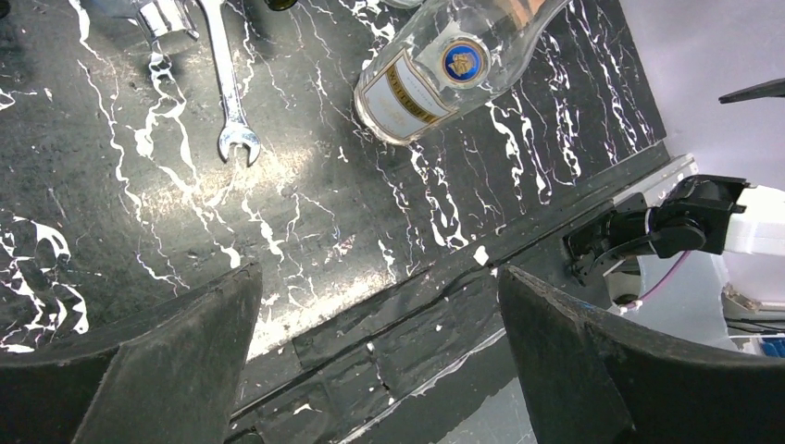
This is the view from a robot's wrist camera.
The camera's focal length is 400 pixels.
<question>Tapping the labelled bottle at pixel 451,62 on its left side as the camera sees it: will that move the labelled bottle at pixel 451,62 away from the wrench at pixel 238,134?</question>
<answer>yes</answer>
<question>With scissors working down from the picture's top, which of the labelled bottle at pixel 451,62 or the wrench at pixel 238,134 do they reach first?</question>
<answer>the labelled bottle</answer>
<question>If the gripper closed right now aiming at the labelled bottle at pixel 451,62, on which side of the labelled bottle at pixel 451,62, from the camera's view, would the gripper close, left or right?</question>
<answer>left</answer>
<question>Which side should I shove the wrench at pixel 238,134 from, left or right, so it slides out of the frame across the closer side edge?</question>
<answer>right</answer>
